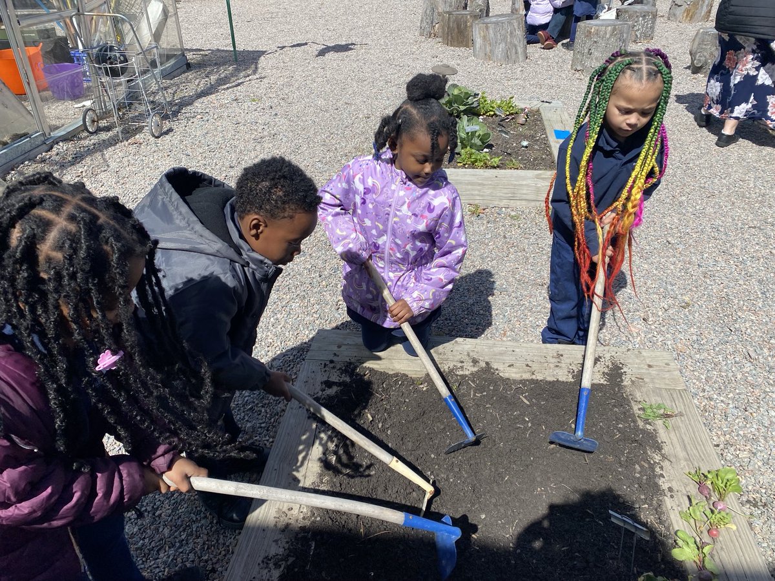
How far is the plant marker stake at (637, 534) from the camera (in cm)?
201.0
